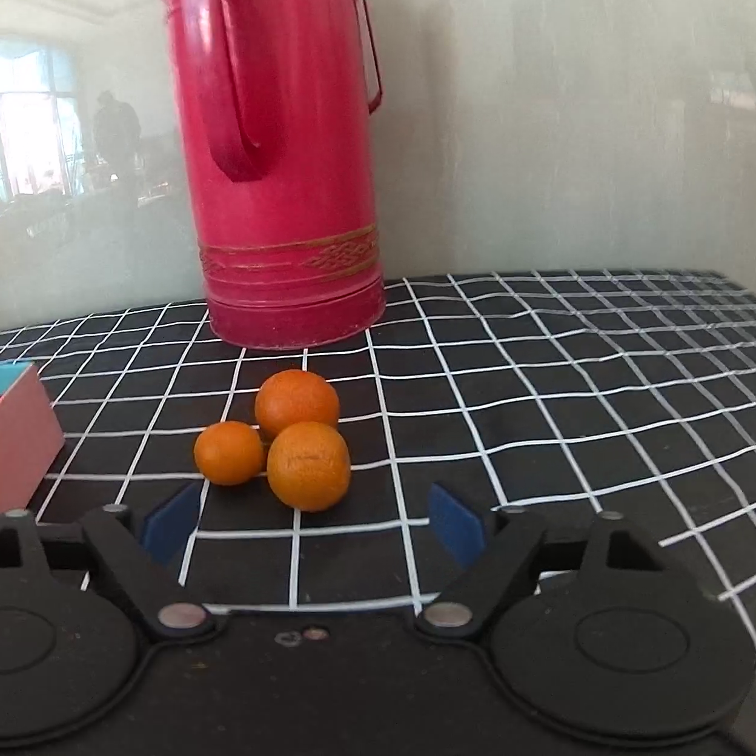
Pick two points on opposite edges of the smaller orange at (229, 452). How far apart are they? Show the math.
Physical span ~ 2.9 cm
Endpoints: (229, 421), (229, 485)
Span in pixels = 485 - 421 = 64 px
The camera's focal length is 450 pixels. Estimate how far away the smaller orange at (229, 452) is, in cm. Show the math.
Distance = focal length * physical span / span in pixels = 450 * 2.9 / 64 = 20.4 cm
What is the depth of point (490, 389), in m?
0.26
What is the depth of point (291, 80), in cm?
23.3
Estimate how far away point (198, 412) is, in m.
0.27
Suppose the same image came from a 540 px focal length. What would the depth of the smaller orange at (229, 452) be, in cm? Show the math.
Distance = focal length * physical span / span in pixels = 540 * 2.9 / 64 = 24.5 cm
